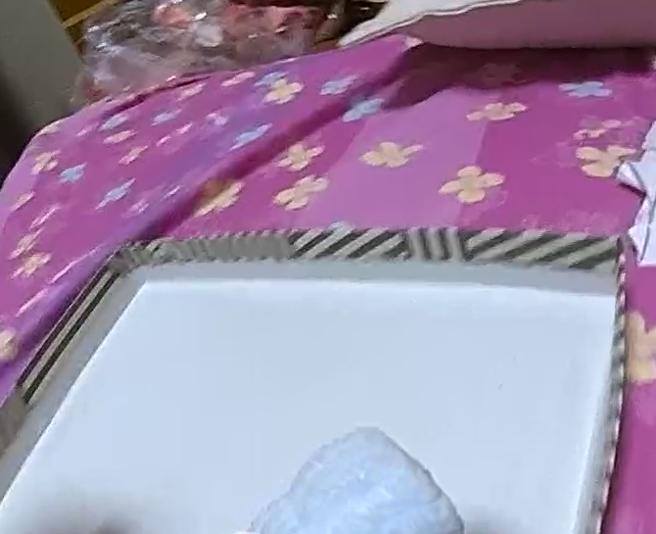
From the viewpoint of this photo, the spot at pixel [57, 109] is 1643 mm away.
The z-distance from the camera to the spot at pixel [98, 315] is 395 mm.
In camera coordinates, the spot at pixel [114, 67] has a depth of 869 mm.
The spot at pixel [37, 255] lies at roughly 575 mm from the camera.
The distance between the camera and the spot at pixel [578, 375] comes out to 246 mm.
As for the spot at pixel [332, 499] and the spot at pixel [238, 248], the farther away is the spot at pixel [238, 248].
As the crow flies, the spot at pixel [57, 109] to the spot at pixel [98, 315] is 1503 mm.
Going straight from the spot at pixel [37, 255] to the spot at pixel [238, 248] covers 322 mm.
